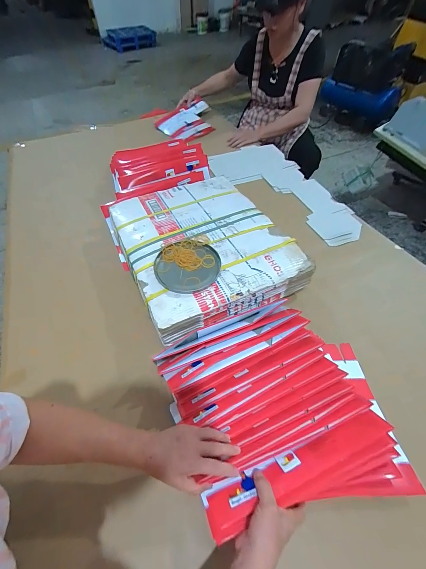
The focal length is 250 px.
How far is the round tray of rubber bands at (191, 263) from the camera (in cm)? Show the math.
Opposite edges: (153, 266), (221, 266)
Real span ≈ 17.9 cm
Apparent span = 221 - 153 = 68 px
Depth = focal length × real span / apparent span = 250 × 17.9 / 68 = 65.8 cm
